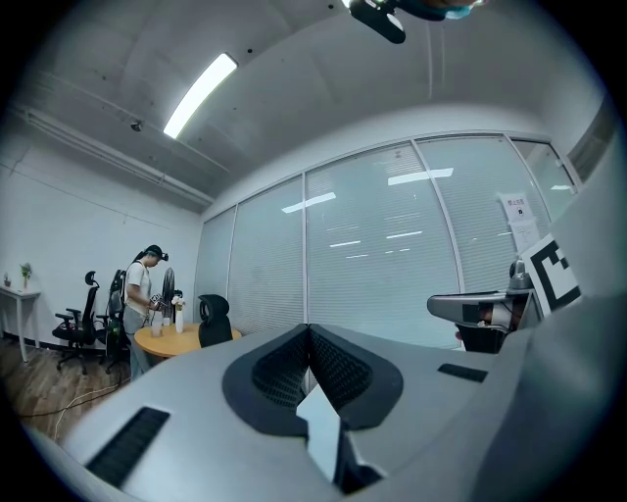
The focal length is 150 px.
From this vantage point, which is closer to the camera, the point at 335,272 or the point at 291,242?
the point at 335,272

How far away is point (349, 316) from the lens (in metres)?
0.997

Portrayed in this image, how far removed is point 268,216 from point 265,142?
1575 millimetres

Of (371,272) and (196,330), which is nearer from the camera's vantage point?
(371,272)

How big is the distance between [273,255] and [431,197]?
57.26 inches

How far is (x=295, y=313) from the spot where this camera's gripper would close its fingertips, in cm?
118.3

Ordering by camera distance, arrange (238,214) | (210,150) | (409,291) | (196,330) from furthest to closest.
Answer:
(210,150)
(238,214)
(196,330)
(409,291)

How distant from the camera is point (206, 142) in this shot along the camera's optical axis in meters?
2.068

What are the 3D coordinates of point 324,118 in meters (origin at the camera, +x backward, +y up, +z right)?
(-1.631, 1.844, 0.173)

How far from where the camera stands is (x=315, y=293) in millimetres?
1152

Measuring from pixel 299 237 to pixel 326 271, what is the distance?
411 millimetres

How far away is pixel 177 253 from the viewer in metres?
2.119

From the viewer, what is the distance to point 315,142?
1.566m

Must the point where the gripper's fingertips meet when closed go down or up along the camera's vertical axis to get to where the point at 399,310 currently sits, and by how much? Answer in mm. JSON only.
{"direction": "down", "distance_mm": 335}

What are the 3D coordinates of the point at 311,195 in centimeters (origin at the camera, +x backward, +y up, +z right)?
(-140.6, 55.3, -1.2)

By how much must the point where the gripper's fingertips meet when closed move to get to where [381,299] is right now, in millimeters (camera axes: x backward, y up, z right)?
(-818, -273, 463)

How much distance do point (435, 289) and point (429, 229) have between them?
409 mm

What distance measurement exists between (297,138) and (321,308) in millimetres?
2127

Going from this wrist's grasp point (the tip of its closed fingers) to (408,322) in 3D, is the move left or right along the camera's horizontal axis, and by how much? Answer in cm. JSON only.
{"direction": "right", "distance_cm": 61.5}

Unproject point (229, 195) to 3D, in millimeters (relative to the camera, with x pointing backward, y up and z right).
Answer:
(-2199, 935, -1374)

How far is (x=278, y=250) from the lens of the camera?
56.12 inches

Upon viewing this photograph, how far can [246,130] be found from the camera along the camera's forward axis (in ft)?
6.607

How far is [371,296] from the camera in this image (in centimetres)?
96.2

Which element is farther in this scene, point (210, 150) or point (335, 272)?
point (210, 150)

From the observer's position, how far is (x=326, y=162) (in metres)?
1.385

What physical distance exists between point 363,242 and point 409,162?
834mm

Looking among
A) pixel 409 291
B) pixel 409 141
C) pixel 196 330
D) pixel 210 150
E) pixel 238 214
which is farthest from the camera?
pixel 210 150
